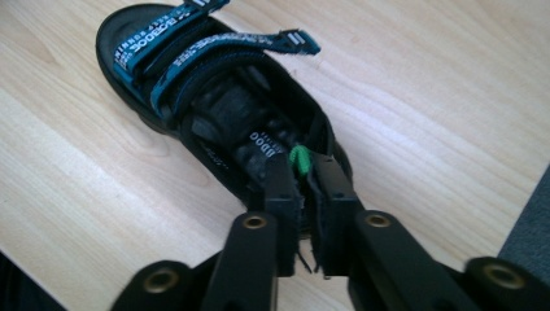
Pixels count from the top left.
Which is further into the scene, the sandal seen at <214, 97> or pixel <371, 70>?
[A] the sandal seen at <214, 97> [B] pixel <371, 70>
-> [B] pixel <371, 70>
Which is further into the scene, pixel <366, 145> or pixel <199, 130>?
[A] pixel <366, 145> [B] pixel <199, 130>
-> [A] pixel <366, 145>
Please verify whether the lens is less than 30 centimeters from pixel <152, 235>.
[A] No [B] Yes
-> [B] Yes
how far is it pixel <404, 209> to the sandal seen at <214, 97>
[A] 14.4 centimeters [B] 9.2 centimeters
-> [A] 14.4 centimeters
What's the range from the camera to pixel <432, 201>?
[A] 19.2 centimeters [B] 10.1 centimeters
-> [A] 19.2 centimeters
How far would I have to move to get from pixel <432, 201> to pixel <326, 64> in a straight line?
[A] 47.4 centimeters [B] 12.4 centimeters [C] 24.2 centimeters [D] 92.8 centimeters
-> [B] 12.4 centimeters
I want to know how far pixel <404, 209> is from the camera.
[A] 4.4 centimeters [B] 2.1 centimeters [C] 9.2 centimeters [D] 19.2 centimeters
-> [D] 19.2 centimeters
